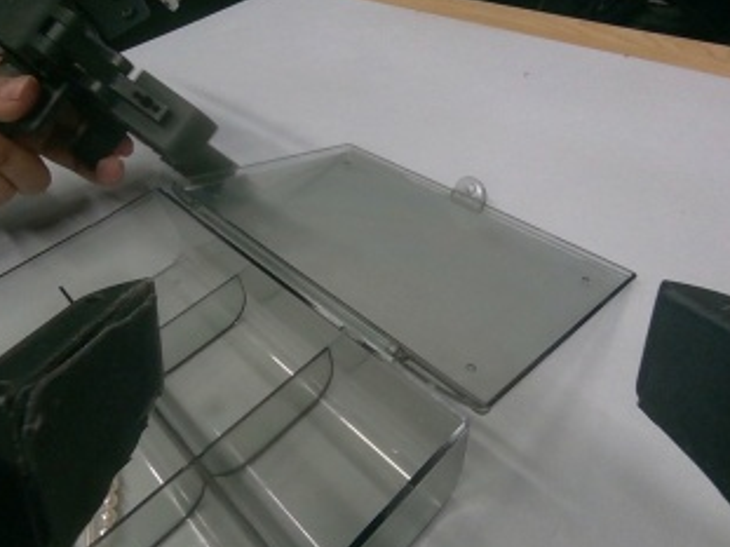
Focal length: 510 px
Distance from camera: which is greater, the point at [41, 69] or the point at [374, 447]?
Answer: point at [41, 69]
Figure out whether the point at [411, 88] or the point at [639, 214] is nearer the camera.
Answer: point at [639, 214]
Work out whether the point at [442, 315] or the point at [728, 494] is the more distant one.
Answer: point at [442, 315]
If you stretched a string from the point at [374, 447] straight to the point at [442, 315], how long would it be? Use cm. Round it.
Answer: 7
